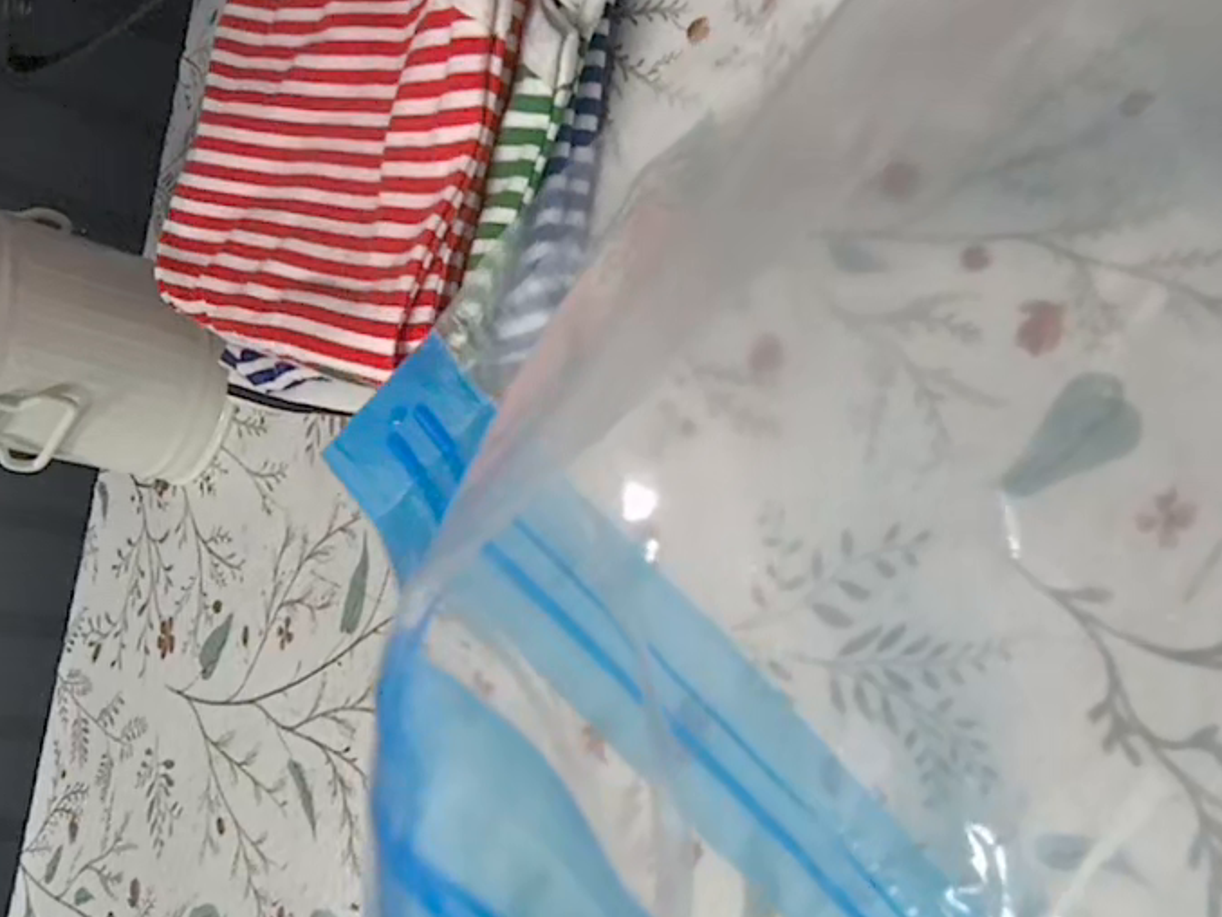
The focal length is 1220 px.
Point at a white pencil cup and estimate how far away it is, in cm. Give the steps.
Position in the image: (80, 372)
Endpoints: (38, 470), (125, 252)
Size in pixels = sqrt((125 - 38)^2 + (470 - 252)^2) = 235 px
Actual size: about 9.1 cm
Distance from the camera = focal length * actual size / size in pixels = 1220 * 9.1 / 235 = 47.2 cm
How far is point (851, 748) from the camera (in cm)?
27.7
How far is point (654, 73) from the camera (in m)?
0.370
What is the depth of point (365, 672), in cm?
42.6
